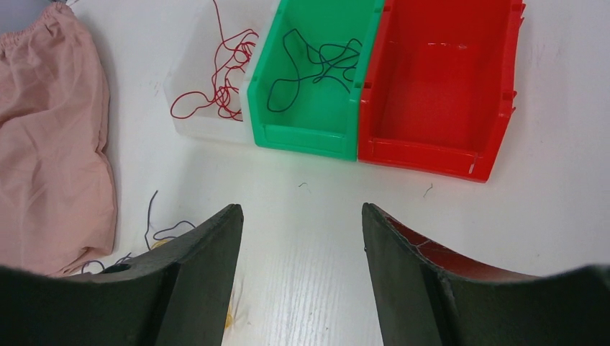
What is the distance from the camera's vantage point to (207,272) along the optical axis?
0.096 m

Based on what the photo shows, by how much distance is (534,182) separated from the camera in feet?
0.952

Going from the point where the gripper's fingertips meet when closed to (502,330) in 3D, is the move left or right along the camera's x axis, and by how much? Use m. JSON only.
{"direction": "right", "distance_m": 0.034}

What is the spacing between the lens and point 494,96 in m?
0.265

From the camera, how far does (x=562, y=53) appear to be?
32.1cm

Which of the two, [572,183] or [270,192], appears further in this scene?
[270,192]

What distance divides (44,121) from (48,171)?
8.7 cm

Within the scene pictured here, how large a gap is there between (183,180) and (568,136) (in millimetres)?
433

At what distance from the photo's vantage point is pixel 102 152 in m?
0.481

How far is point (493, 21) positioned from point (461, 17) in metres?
0.030

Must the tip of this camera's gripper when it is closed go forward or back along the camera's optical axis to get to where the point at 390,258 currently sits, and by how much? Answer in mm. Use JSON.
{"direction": "back", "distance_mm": 48}

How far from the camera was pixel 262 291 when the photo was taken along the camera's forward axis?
1.096 feet

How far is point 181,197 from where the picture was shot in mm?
408

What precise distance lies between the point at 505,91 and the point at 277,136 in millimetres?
216

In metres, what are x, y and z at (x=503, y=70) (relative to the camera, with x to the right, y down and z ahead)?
(0.164, -0.085, 0.253)

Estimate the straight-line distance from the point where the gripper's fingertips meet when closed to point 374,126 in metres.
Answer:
0.193

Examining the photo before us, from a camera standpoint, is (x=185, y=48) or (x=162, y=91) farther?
(x=162, y=91)

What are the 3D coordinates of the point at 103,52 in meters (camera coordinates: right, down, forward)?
(-0.367, -0.223, 0.566)

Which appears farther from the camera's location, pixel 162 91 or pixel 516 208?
pixel 162 91

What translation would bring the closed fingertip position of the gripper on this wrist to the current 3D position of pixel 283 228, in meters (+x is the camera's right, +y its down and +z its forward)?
(-0.021, 0.044, 0.201)

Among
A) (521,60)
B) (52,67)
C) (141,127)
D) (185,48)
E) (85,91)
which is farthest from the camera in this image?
(52,67)

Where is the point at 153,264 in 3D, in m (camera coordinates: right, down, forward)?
(-0.037, 0.022, 0.077)

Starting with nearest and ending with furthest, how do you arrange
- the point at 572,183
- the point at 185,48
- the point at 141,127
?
the point at 572,183
the point at 185,48
the point at 141,127

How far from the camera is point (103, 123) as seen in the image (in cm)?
47.9

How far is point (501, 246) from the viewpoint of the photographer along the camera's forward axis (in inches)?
11.08

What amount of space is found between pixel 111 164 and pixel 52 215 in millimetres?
114

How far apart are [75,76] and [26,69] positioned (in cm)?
8.9
